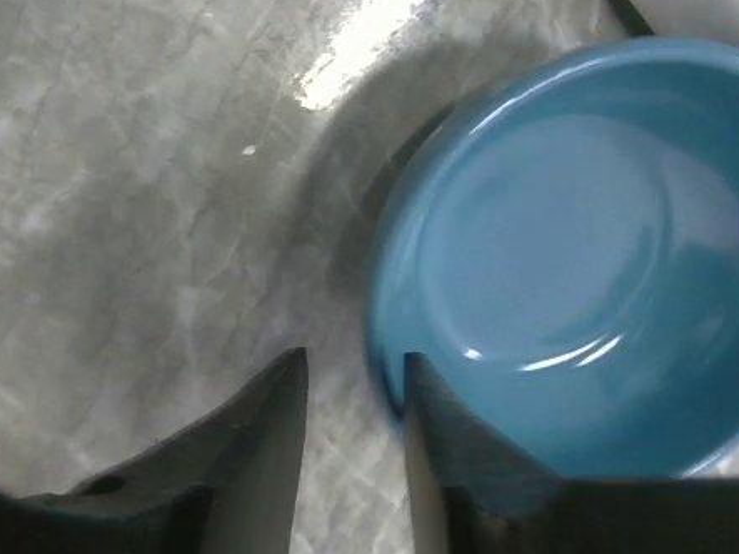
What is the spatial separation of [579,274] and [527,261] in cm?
1.7

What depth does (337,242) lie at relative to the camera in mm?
173

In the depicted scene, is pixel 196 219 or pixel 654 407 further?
pixel 654 407

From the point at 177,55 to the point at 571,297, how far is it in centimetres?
12.0

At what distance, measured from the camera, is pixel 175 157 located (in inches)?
6.09

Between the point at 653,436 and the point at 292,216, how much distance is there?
0.12 meters

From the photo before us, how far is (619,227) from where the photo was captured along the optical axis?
17.8 cm

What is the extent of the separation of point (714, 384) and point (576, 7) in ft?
0.35

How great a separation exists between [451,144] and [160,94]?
0.222ft

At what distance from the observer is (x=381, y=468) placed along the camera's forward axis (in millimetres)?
204

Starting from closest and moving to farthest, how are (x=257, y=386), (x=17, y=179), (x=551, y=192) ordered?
(x=257, y=386)
(x=17, y=179)
(x=551, y=192)

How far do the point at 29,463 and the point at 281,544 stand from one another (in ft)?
0.36

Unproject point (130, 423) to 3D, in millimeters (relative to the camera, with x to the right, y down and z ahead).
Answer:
(-64, 39, 176)

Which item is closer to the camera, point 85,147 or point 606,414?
point 85,147

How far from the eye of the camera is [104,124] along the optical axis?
148 millimetres

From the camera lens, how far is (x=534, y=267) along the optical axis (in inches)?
7.02

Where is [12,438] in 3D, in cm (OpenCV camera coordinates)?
(-9.2, 4.2, 16.9)

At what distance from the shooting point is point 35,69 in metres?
0.14

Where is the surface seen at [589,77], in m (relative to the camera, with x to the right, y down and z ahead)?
(0.048, -0.044, 0.143)

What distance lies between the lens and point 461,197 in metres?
0.17

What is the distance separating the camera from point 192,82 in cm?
15.0

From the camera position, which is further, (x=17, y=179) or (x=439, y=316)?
(x=439, y=316)

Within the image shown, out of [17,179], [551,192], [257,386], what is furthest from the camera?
[551,192]
